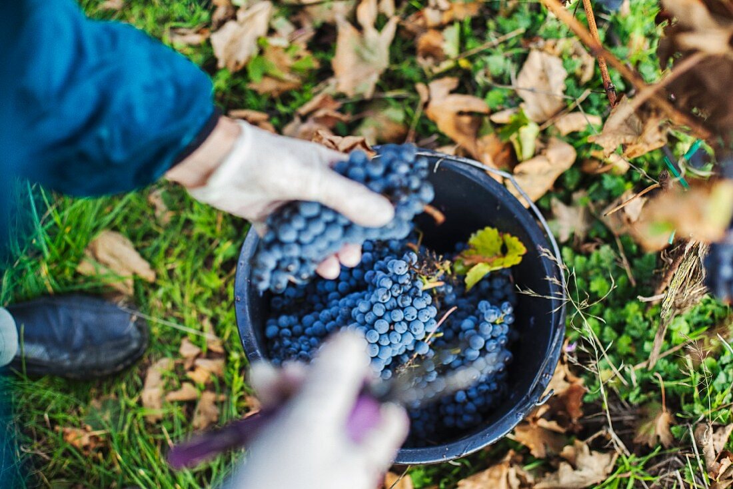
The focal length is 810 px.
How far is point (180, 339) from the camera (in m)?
0.94
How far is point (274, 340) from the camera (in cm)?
74.2
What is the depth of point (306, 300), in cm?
76.8
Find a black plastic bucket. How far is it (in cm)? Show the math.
Pixel: (530, 312)
Edges: (237, 268), (563, 306)
Span in pixels = √((563 - 237)² + (306 - 268)²) = 328 px
True span ≈ 29.7 cm
Depth = focal length × true span / span in pixels = 810 × 29.7 / 328 = 73.3 cm
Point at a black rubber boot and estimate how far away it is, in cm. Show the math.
Pixel: (76, 337)
Edges: (19, 334), (146, 338)
Span in pixels = √((146 - 19)² + (338 - 334)²) = 127 px
True span ≈ 14.4 cm
Depth = focal length × true span / span in pixels = 810 × 14.4 / 127 = 91.8 cm
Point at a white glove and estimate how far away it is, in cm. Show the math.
Pixel: (290, 180)
Edges: (220, 163), (390, 219)
Span in pixels = √((390 - 220)² + (219 - 163)²) = 179 px
True span ≈ 13.8 cm
Depth = focal length × true span / span in pixels = 810 × 13.8 / 179 = 62.4 cm
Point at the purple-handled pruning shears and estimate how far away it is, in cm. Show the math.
Pixel: (354, 422)
Edges: (168, 457), (478, 373)
Span in pixels = √((478 - 168)² + (457 - 373)²) = 321 px
True span ≈ 22.7 cm
Depth = focal length × true span / span in pixels = 810 × 22.7 / 321 = 57.3 cm
